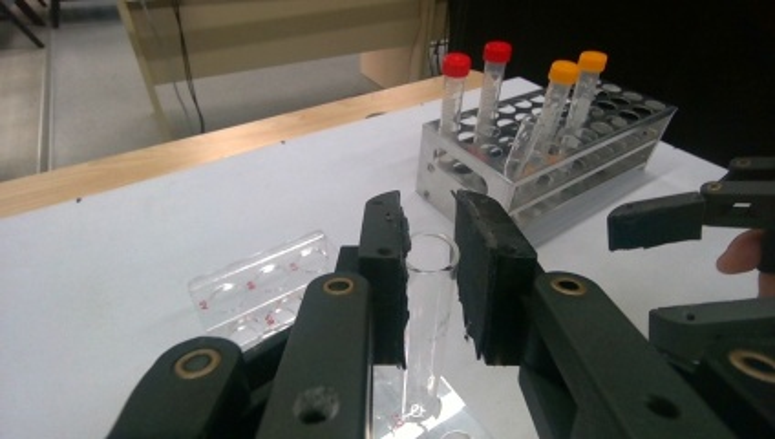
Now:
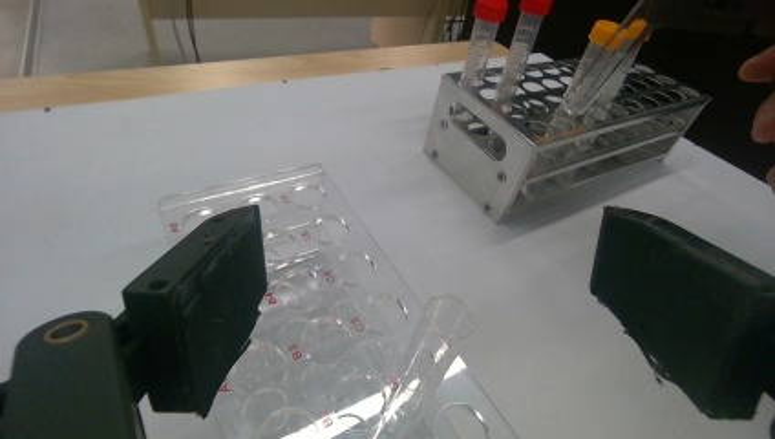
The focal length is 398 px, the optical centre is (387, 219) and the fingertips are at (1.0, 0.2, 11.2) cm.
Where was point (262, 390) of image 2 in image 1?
out of view
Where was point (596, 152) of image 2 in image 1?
[576, 174]
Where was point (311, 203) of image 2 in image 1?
[316, 267]
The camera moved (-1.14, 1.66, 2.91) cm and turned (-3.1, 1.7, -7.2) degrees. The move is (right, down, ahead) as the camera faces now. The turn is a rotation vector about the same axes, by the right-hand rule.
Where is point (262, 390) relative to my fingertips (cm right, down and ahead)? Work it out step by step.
Same point in image 1: out of view, so can't triangulate
Depth by eye ≈ 12.6 cm
Right of the camera = (x − centre x) × depth / focal length = (262 − 387) × 12.6 / 398 = -4.0 cm
Down from the camera = (y − centre y) × depth / focal length = (390 − 219) × 12.6 / 398 = 5.4 cm
From the fingertips = (right, down, depth) − fingertips = (-4.0, 5.4, 12.6) − (1.0, 0.2, 11.2) = (-5.0, 5.2, 1.4) cm
Between the fingers? no
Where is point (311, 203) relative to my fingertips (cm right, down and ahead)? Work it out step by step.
Same point in image 1: (316, 267)
Lens distortion: small
Without the rotation = (316, 267) rotated by (3.1, -1.7, 7.2) degrees = (300, 236)
Disparity in y = 236 − 203 = 33 px
Pixels from centre = 236 − 219 = 17 px
Depth = (focal length × move down − pixels from centre × move ahead) / disparity = (398 × 1.66 − 17 × 2.91) / 33 = (660.68 − 49.47) / 33 = 611.21 / 33 = 18.5 cm
Right of the camera = (x − centre x) × depth / focal length = (311 − 387) × 18.5 / 398 = -3.5 cm
Down from the camera = (y − centre y) × depth / focal length = (203 − 219) × 18.5 / 398 = -0.7 cm
From the fingertips = (right, down, depth) − fingertips = (-3.5, -0.7, 18.5) − (1.0, 0.2, 11.2) = (-4.5, -0.9, 7.3) cm
Between the fingers? no
